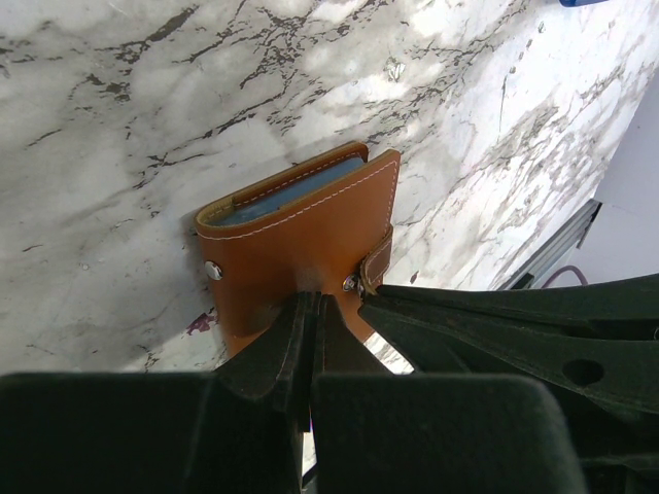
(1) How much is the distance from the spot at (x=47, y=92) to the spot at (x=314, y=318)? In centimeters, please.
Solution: about 8.2 centimeters
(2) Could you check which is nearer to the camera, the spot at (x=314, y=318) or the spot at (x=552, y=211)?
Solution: the spot at (x=314, y=318)
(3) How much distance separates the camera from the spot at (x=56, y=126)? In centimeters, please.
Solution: about 8.3 centimeters
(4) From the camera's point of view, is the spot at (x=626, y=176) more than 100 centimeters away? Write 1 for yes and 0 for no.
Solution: 0
